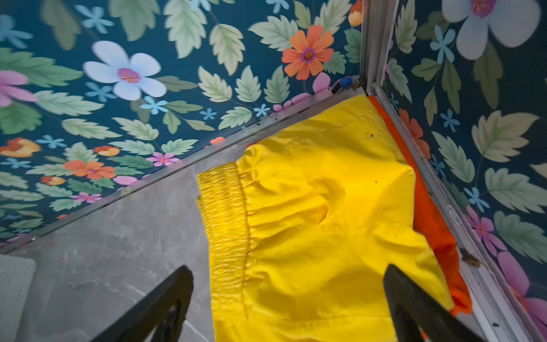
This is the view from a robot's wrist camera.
What about the yellow waistband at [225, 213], within 0.33 metres of the jaw tips?
A) Yes B) No
-> A) Yes
